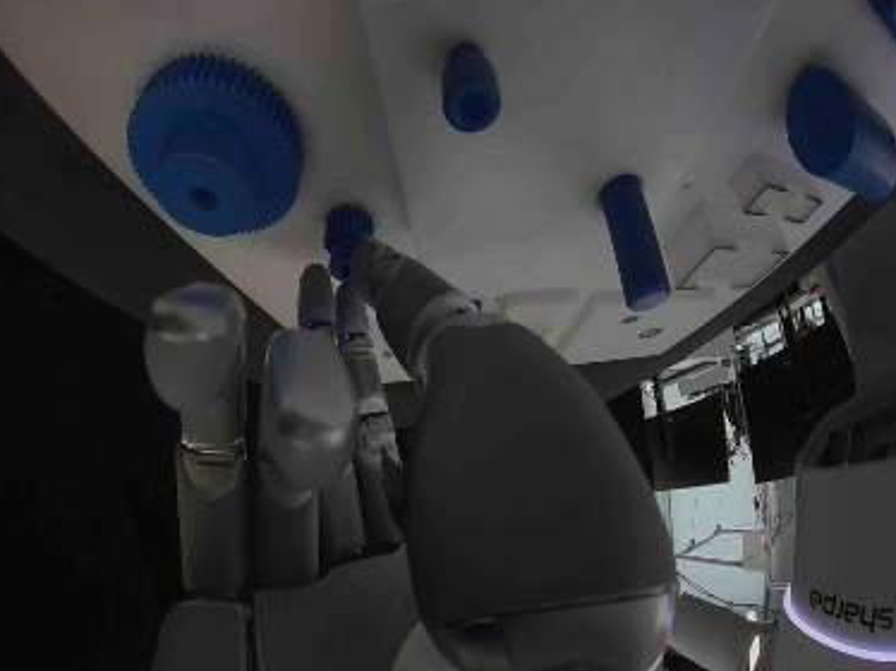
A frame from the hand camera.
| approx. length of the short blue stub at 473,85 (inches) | 0.7 |
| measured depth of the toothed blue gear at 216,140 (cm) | 7.1 |
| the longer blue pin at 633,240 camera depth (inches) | 3.5 |
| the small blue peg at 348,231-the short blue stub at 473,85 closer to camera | short blue stub |
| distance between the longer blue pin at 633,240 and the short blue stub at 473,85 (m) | 0.068 |
